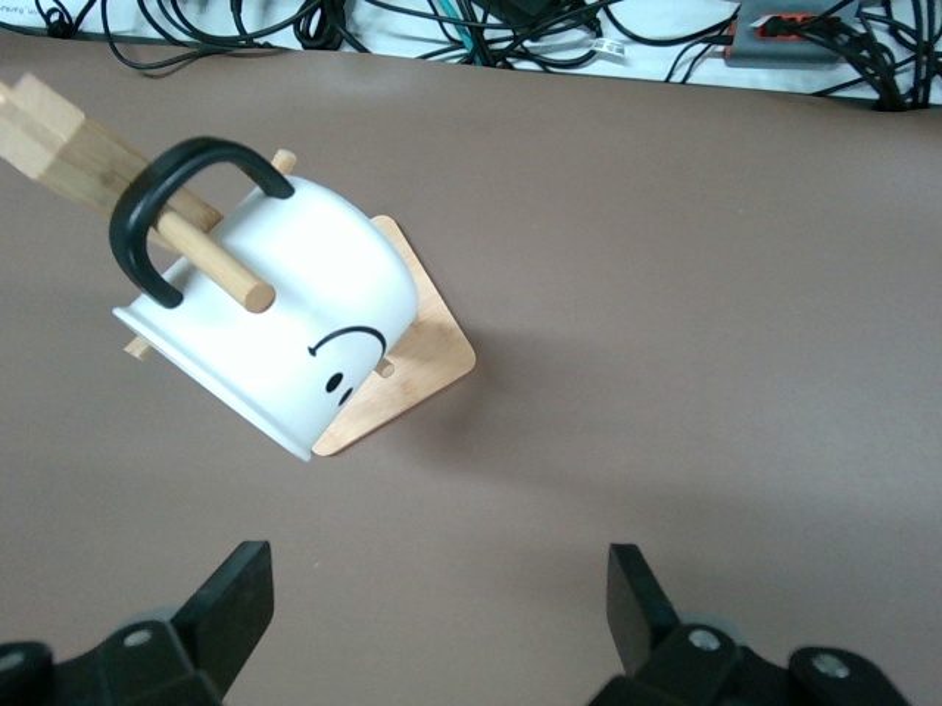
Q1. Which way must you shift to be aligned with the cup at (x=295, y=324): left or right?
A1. left

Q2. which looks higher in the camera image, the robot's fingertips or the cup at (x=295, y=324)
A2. The cup at (x=295, y=324).

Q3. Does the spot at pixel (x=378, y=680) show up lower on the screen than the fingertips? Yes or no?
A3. Yes.

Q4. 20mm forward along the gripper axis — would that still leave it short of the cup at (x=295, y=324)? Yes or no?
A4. Yes.

